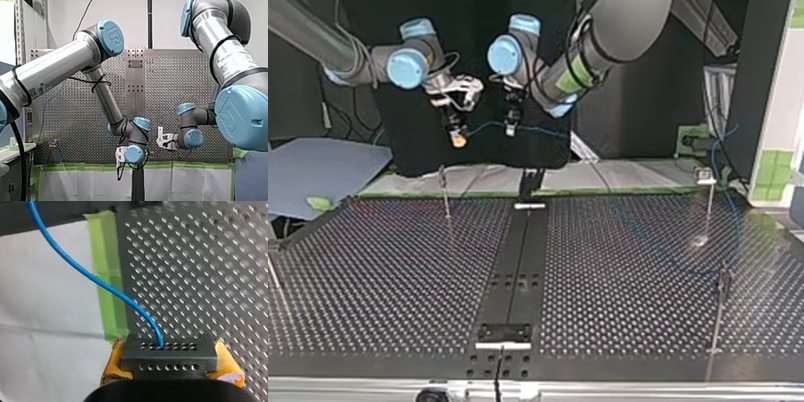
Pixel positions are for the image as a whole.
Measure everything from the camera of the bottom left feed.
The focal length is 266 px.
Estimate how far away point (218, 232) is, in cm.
36.1
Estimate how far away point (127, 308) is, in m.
0.448
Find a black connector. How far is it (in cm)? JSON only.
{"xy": [170, 361], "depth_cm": 10.7}
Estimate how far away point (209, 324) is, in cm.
40.2
